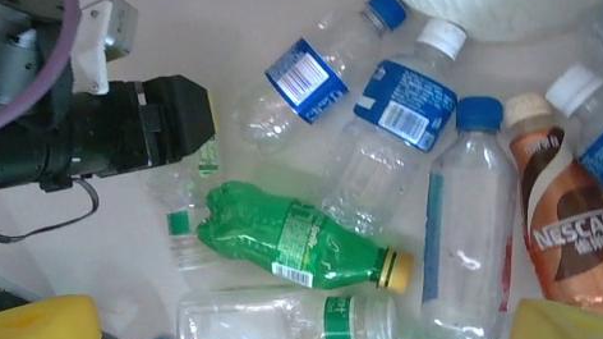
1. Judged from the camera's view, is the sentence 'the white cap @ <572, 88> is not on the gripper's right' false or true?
false
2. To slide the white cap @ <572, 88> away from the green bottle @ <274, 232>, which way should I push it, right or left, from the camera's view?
right
